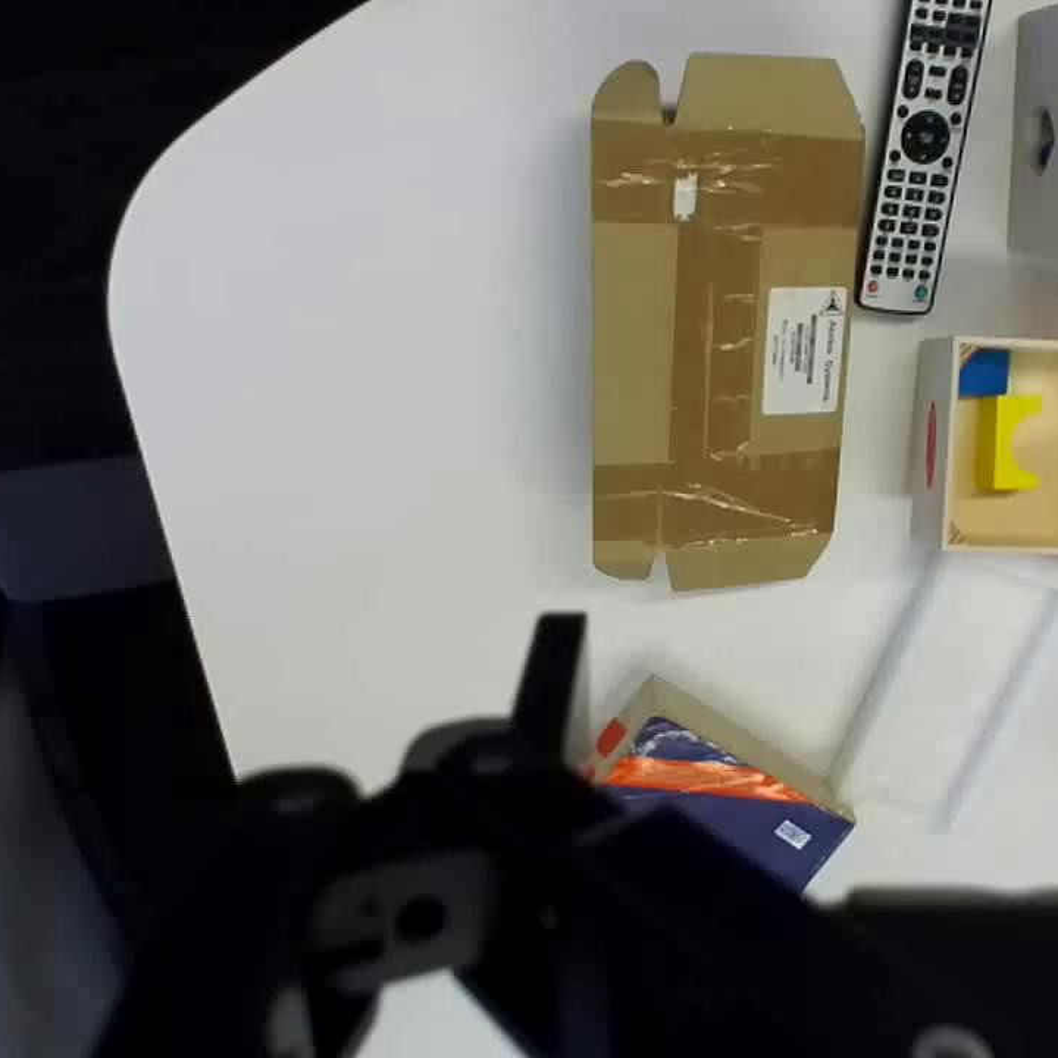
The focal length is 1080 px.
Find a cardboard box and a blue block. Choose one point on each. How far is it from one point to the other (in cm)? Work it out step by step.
Cardboard box: at (728, 185), depth ≈ 60.1 cm
Blue block: at (989, 362), depth ≈ 69.2 cm
Difference in the image plane ≈ 19.2 cm
Depth difference = 69.2 - 60.1 = 9.1 cm
Straight-line distance = √(difference in the image plane² + depth difference²) = √(19.2² + 9.1²) = 21.2 cm
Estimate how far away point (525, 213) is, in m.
0.656
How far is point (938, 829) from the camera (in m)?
0.841
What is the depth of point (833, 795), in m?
0.810
